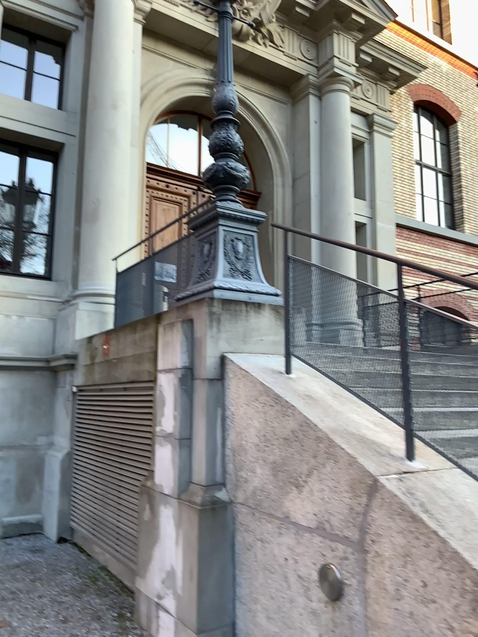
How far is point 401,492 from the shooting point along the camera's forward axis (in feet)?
7.25

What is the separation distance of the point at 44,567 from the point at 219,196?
3.58m

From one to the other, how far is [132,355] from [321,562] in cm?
238

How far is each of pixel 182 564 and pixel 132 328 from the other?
1.91 m

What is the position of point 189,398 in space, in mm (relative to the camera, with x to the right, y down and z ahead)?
(-328, 582, 3553)

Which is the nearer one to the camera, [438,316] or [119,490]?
[438,316]

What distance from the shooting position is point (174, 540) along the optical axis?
11.0 feet

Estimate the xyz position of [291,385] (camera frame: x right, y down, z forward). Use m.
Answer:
(0.32, 0.45, 3.17)

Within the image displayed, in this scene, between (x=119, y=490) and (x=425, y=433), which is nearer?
(x=425, y=433)

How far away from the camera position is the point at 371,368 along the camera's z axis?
2840mm

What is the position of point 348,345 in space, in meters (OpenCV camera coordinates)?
(0.63, 0.19, 3.00)

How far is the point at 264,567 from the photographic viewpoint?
3.04 metres

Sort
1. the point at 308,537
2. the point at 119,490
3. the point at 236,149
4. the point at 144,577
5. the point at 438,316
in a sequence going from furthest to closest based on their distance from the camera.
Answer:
the point at 119,490
the point at 236,149
the point at 144,577
the point at 308,537
the point at 438,316

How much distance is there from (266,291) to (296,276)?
420 mm

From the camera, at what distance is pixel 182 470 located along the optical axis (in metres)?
3.49

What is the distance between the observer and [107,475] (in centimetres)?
485

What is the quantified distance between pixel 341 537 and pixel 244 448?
3.00 feet

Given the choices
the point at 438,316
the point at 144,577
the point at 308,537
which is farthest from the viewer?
the point at 144,577

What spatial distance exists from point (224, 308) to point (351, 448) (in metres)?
1.48

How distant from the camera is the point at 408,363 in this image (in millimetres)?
2586

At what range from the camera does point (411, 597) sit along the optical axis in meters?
2.08

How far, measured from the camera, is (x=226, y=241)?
4.00m
